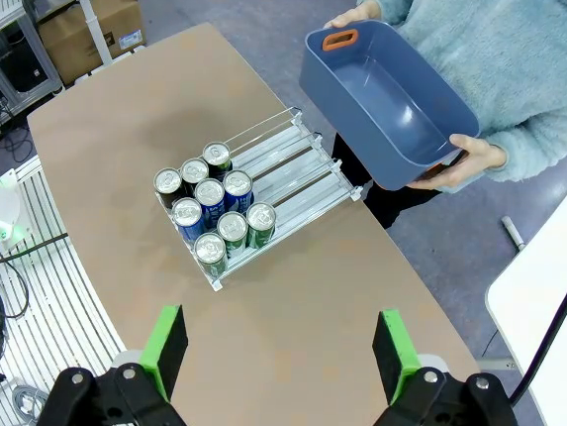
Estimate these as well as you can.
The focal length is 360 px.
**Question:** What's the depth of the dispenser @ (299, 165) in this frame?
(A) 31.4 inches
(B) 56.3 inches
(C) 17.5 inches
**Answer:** (A)

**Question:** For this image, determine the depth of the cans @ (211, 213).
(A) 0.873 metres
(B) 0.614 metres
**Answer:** (B)

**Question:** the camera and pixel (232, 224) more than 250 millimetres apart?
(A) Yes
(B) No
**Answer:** (A)

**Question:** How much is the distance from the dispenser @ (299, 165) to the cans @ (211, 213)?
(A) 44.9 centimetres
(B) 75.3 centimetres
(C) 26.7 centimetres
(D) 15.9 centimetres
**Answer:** (C)

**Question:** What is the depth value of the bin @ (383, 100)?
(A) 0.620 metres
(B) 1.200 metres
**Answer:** (A)

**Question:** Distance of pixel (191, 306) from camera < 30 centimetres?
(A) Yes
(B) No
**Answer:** (B)

